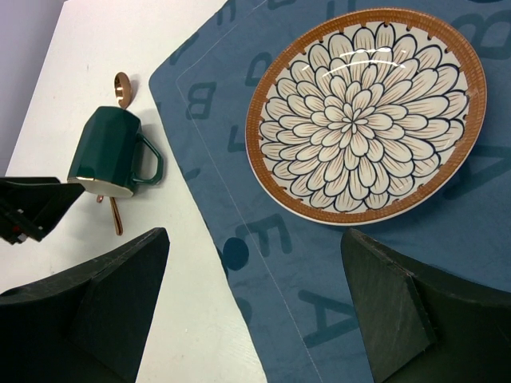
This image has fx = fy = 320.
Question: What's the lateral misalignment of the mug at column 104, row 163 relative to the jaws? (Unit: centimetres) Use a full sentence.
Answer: In the left-right direction, the mug at column 104, row 163 is displaced from the claw by 18.8 cm left.

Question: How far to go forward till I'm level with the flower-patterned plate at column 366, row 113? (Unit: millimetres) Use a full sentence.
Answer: The axial distance from the jaws to the flower-patterned plate at column 366, row 113 is 168 mm.

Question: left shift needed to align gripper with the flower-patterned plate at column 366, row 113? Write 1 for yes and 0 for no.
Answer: 0

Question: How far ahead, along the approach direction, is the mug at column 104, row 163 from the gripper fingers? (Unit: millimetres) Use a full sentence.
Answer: The axial distance from the jaws to the mug at column 104, row 163 is 199 mm.

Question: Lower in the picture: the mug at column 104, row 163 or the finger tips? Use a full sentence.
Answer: In the picture, the finger tips appear lower than the mug at column 104, row 163.

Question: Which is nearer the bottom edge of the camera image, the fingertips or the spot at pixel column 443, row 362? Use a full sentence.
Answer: The spot at pixel column 443, row 362 is nearer the bottom of the camera image than the fingertips.

